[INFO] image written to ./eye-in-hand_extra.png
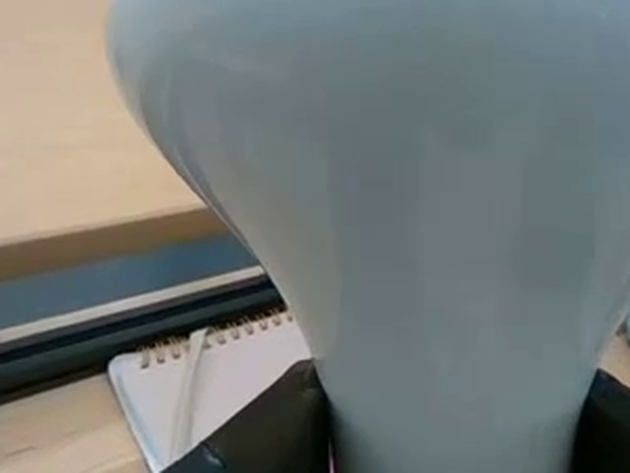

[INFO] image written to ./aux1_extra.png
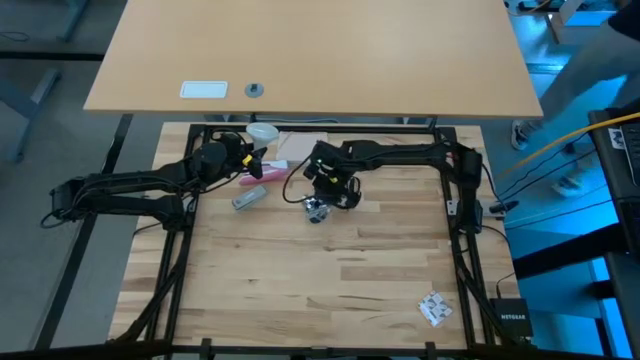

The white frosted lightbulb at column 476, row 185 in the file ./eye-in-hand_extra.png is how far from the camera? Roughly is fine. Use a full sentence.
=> The camera's distance to the white frosted lightbulb at column 476, row 185 in the file ./eye-in-hand_extra.png comes out to 3 inches.
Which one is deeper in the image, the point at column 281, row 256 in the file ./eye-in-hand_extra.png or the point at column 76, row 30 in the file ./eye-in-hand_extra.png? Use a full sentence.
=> Seen from the camera, of the point at column 76, row 30 in the file ./eye-in-hand_extra.png and the point at column 281, row 256 in the file ./eye-in-hand_extra.png the further one is the point at column 76, row 30 in the file ./eye-in-hand_extra.png.
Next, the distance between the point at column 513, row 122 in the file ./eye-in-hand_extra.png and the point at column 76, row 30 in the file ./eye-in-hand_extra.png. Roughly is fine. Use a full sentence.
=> In the real scene, the point at column 513, row 122 in the file ./eye-in-hand_extra.png and the point at column 76, row 30 in the file ./eye-in-hand_extra.png are separated by 22 inches, point to point.
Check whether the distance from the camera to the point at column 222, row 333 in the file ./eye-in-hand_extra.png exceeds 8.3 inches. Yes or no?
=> yes
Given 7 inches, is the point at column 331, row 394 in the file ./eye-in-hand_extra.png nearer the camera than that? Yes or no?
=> yes
